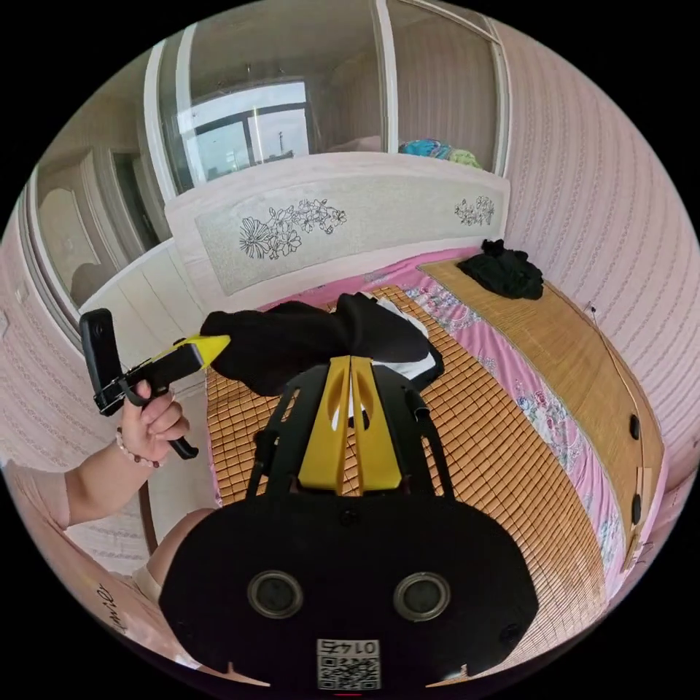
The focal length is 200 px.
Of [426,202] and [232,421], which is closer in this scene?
[232,421]

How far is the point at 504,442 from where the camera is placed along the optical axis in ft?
1.328

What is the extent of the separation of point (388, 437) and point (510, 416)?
578 millimetres

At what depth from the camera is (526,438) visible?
0.399 meters

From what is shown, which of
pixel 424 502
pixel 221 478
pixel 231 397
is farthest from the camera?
pixel 231 397

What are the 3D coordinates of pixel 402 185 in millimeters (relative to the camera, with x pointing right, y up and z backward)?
(222, 724, -674)

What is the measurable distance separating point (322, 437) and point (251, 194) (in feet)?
2.637

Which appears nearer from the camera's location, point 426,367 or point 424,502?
point 424,502

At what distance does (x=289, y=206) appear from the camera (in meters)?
0.598

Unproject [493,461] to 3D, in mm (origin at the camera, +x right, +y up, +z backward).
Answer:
(344, -250, -382)

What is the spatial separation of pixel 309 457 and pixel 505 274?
115.1 cm

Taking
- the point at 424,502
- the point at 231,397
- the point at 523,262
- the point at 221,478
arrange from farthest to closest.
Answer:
1. the point at 523,262
2. the point at 231,397
3. the point at 221,478
4. the point at 424,502

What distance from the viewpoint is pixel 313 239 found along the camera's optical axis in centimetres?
70.8

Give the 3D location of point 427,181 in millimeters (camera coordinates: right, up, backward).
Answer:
(354, 792, -689)

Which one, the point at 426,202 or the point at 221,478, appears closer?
the point at 221,478

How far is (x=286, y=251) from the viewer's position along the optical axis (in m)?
0.698

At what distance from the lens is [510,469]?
1.179 ft

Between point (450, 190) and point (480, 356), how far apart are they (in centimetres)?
85.1

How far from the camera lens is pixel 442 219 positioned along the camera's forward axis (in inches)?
33.15

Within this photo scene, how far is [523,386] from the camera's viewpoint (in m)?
0.495

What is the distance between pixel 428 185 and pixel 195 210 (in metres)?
0.962

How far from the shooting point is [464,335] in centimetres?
63.6

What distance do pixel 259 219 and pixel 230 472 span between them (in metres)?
0.783
